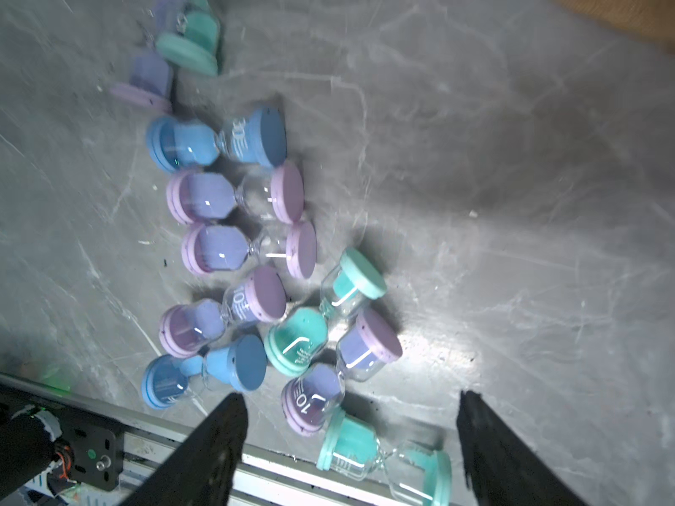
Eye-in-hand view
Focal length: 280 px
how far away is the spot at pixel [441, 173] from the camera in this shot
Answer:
221 mm
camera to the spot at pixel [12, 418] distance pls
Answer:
320 mm
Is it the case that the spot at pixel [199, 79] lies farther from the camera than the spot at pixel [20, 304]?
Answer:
no
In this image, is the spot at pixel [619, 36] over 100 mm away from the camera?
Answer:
yes
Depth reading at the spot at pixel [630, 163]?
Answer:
194 mm
